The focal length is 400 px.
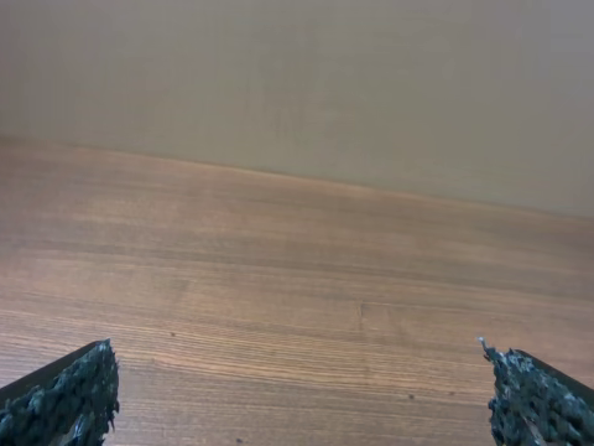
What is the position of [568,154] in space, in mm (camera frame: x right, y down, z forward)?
(418, -106, 595)

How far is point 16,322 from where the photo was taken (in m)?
0.31

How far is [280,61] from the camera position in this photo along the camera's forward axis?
0.55 m

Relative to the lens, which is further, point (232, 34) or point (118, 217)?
point (232, 34)

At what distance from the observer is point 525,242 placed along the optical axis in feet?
1.76

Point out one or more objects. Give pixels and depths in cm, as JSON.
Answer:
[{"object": "plain beige wall", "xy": [350, 87], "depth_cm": 56.1}, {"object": "bare wooden counter", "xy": [290, 273], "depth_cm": 40.9}]

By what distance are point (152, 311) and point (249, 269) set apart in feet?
0.34

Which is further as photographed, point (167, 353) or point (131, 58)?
point (131, 58)

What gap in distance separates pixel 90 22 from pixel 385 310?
515 mm

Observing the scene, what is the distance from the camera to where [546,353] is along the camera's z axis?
0.36 meters

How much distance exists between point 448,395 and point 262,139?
0.43 metres

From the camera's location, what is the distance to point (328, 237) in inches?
18.90

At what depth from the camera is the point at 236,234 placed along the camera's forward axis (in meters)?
0.46

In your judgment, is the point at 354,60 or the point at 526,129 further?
the point at 526,129

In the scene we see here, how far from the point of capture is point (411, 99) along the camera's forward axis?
1.853 feet

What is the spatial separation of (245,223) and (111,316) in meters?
0.19

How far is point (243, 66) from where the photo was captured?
0.55m

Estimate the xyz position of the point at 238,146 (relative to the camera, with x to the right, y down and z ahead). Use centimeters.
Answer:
(-8.8, -11.5, 61.1)
